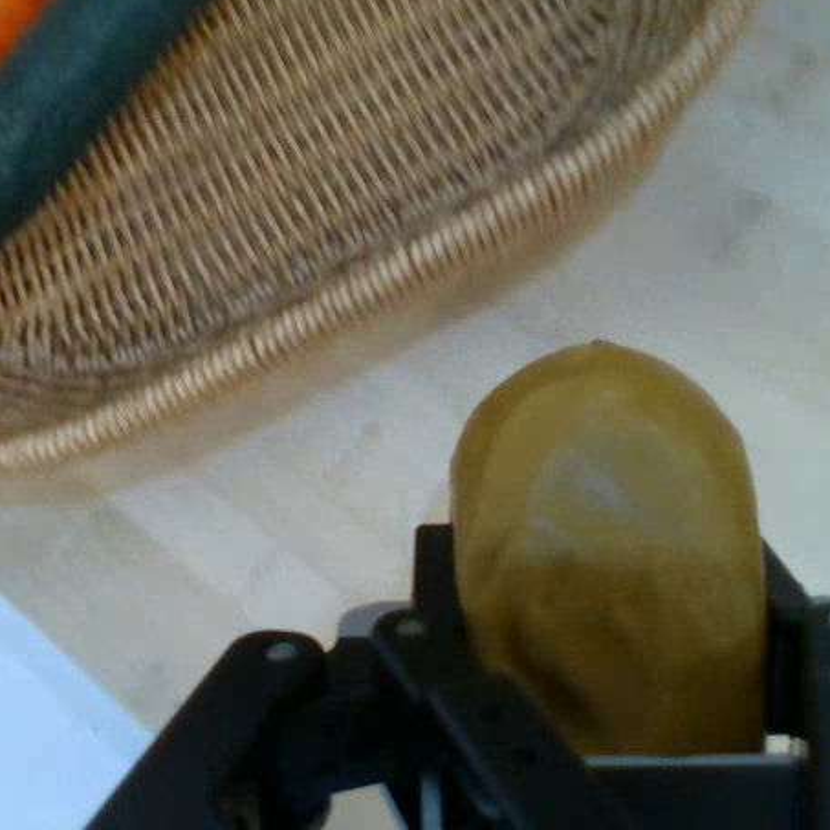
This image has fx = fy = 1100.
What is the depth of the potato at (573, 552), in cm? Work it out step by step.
Actual span ≈ 4.1 cm
Edge pixels: (455, 560), (759, 542)
Span in pixels = √((759 - 455)² + (560 - 542)²) = 305 px
Distance = focal length × actual span / span in pixels = 1100 × 4.1 / 305 = 14.8 cm
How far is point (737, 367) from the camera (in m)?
0.31
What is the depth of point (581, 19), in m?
0.35
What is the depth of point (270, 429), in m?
0.34
